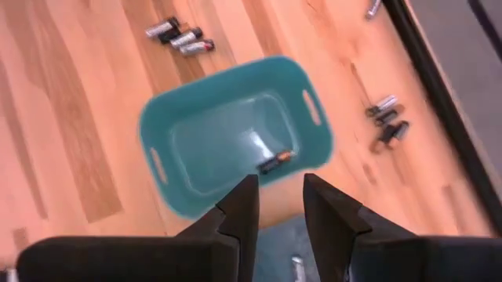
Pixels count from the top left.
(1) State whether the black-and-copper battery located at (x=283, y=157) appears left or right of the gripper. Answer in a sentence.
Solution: Measured against the claw, the black-and-copper battery located at (x=283, y=157) lies right.
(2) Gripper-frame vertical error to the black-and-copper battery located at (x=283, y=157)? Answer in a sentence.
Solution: In gripper coordinates, the vertical correction needed to align with the black-and-copper battery located at (x=283, y=157) is 87 mm down.
